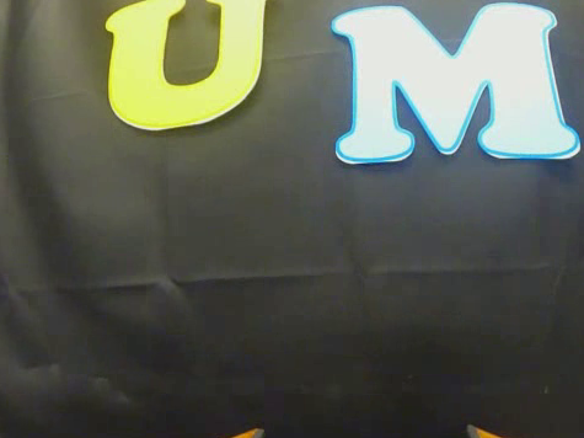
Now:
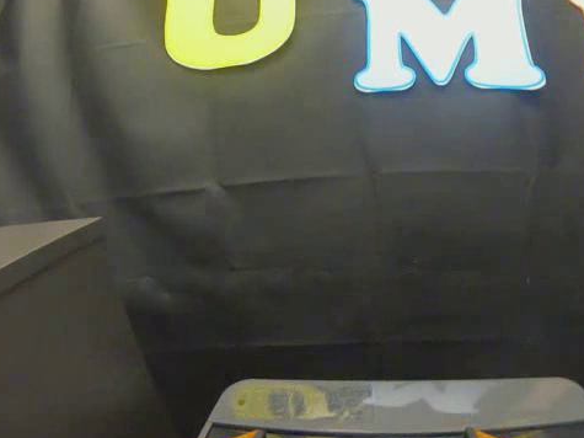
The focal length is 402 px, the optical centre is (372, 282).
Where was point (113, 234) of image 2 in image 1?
[57, 329]
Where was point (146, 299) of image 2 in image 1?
[103, 401]
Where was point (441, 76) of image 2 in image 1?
[448, 142]
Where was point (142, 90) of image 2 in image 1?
[82, 155]
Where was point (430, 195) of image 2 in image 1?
[433, 296]
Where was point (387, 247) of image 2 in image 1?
[379, 359]
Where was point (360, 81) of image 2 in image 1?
[344, 148]
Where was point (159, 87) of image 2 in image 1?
[101, 152]
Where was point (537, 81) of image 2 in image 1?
[570, 147]
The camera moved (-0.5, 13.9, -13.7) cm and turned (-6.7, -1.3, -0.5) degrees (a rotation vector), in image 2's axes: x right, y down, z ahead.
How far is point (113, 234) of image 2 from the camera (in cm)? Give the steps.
Match in image 1: (57, 329)
Lens distortion: too large to triangulate
Depth by eye ≈ 71.6 cm
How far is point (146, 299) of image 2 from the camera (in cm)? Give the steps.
Match in image 1: (103, 401)
Lens distortion: too large to triangulate
Depth by eye ≈ 78.5 cm
